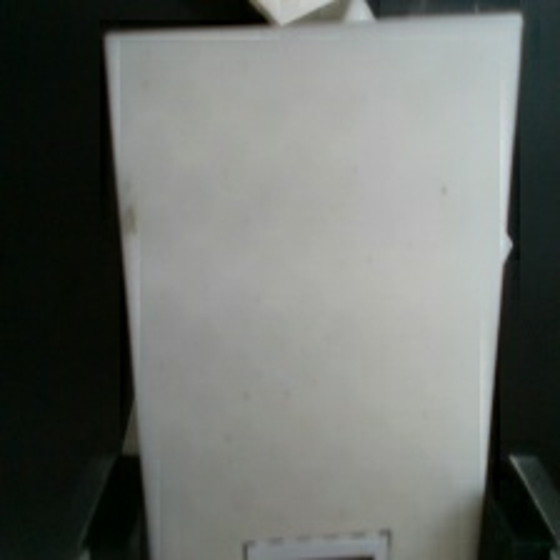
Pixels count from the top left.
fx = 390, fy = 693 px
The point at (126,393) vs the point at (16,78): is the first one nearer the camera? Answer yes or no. no
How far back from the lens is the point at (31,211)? Depth: 21.2 centimetres.
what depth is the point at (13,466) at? Approximately 23.6 centimetres.
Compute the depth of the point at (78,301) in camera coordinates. 22.5 centimetres.
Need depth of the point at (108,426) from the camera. 24.1 centimetres from the camera.
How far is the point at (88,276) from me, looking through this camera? 22.3 centimetres, roughly.
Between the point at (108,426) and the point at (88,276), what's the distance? Just about 5.4 centimetres.
